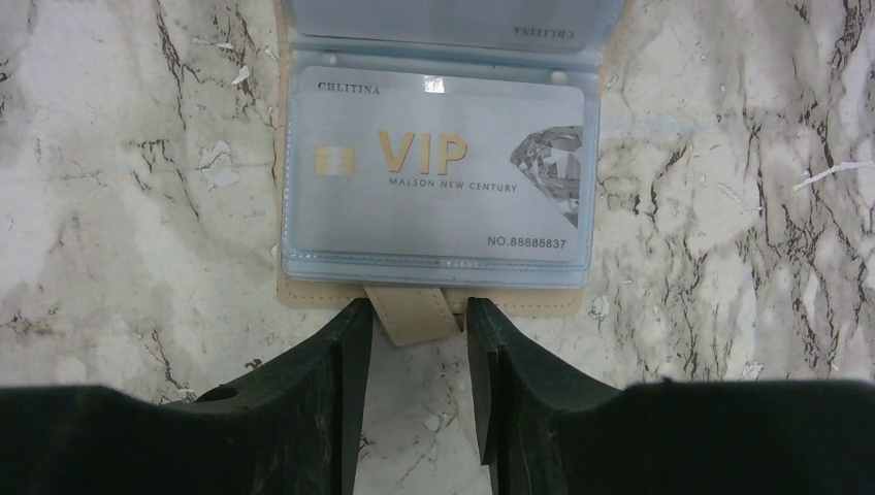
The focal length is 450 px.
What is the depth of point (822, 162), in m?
0.160
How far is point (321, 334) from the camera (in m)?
0.108
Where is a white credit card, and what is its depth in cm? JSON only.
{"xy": [432, 172], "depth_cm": 13.3}
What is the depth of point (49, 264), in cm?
14.2
